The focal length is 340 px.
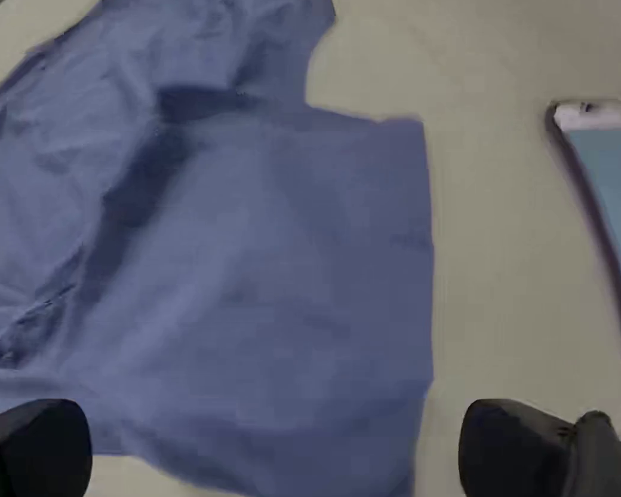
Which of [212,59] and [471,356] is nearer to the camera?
[471,356]

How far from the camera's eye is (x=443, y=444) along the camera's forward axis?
0.135 m

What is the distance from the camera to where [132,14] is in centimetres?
29.7

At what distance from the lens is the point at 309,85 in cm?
20.4

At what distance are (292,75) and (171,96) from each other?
0.313 ft

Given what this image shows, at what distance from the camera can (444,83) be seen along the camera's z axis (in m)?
0.191

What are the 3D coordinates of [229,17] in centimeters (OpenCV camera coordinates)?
(-6.7, -20.7, 25.3)

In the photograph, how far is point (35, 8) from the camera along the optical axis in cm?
45.4

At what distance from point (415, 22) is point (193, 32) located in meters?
0.189

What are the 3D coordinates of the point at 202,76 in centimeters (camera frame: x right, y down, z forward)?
(-7.9, -13.0, 22.6)

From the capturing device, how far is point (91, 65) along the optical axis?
0.265 m

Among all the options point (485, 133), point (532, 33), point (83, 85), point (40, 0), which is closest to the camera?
point (485, 133)

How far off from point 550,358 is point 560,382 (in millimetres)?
13

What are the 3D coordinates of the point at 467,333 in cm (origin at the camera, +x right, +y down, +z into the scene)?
(6.9, 3.7, 13.8)

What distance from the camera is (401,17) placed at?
0.731ft

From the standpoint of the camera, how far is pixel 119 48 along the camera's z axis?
0.267m

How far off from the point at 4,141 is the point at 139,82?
7.46 inches

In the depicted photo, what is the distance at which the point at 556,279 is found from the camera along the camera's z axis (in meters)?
0.139

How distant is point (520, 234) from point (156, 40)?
0.326 m

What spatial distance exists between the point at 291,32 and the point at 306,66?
46 millimetres

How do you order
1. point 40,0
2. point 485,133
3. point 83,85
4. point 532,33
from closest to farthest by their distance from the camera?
point 485,133 → point 532,33 → point 83,85 → point 40,0

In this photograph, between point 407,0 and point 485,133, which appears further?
point 407,0
